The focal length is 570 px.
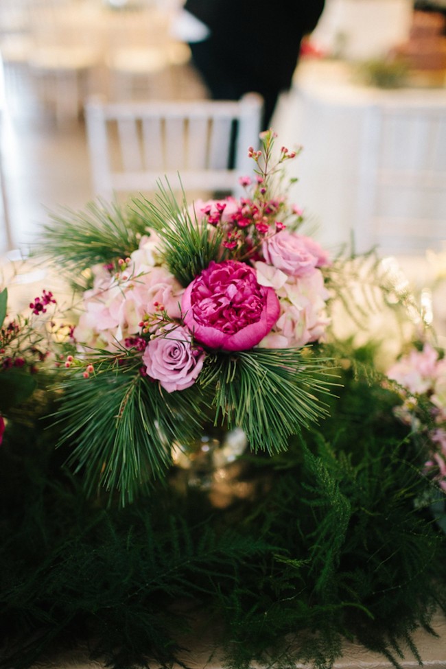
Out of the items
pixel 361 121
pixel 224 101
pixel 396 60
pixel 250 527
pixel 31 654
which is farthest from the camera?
pixel 224 101

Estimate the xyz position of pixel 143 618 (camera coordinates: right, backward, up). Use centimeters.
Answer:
(-7, -52, -26)

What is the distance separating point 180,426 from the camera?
0.57 meters

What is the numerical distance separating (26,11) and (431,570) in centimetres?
660

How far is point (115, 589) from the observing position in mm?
529

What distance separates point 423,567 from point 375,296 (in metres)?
0.35

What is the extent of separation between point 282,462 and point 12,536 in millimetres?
308

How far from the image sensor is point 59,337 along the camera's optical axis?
656 millimetres

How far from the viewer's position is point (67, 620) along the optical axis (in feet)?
1.73

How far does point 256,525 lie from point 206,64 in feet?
9.03

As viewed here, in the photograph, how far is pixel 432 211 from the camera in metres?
2.00

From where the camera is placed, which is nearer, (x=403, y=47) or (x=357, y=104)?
(x=357, y=104)

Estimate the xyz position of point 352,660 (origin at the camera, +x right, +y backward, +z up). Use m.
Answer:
(0.12, -0.54, -0.31)

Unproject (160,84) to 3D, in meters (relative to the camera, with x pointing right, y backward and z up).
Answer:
(-0.61, -5.61, 2.44)

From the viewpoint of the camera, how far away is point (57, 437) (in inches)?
28.3

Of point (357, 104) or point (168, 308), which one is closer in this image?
point (168, 308)

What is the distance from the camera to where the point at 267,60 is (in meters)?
2.70

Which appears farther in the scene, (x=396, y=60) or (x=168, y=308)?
(x=396, y=60)

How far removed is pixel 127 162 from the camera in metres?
2.17

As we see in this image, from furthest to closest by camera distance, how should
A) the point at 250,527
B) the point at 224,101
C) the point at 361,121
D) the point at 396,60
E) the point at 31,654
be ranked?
the point at 224,101 → the point at 396,60 → the point at 361,121 → the point at 250,527 → the point at 31,654

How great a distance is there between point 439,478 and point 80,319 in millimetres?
420

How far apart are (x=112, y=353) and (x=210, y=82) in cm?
275

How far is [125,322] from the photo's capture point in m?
0.59
